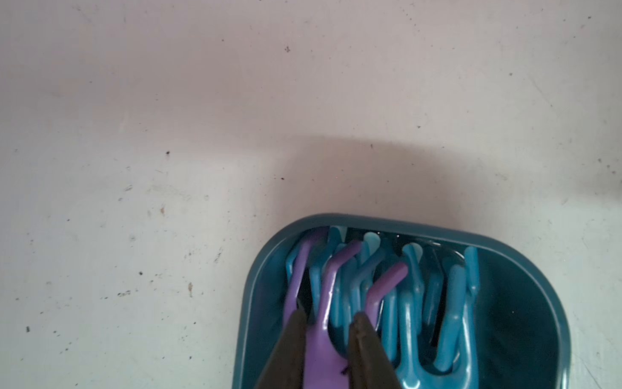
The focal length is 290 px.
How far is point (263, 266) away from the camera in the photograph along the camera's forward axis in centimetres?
17.1

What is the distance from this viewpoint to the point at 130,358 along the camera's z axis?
10.13 inches

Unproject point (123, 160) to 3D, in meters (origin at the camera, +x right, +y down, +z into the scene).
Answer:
(-0.155, -0.027, 0.244)

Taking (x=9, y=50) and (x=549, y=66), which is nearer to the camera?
(x=549, y=66)

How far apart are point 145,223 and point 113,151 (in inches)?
2.47

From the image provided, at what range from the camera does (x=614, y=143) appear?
17.6 centimetres

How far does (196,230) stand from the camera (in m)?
0.236

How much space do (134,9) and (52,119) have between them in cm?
11.6

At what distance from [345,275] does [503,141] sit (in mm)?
138

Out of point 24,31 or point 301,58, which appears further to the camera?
point 24,31

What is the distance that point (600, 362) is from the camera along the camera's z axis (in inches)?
7.54

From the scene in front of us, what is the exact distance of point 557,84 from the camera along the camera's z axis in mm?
179

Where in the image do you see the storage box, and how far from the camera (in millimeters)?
(528, 303), 153 millimeters

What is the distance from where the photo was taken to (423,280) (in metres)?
0.168

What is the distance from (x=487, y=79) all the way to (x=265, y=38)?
0.165 metres

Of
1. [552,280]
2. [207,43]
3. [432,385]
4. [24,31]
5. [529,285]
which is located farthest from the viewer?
[24,31]

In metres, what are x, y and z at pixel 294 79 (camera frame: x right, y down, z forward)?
(-0.012, -0.082, 0.212)

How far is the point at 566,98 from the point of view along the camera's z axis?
17.9cm
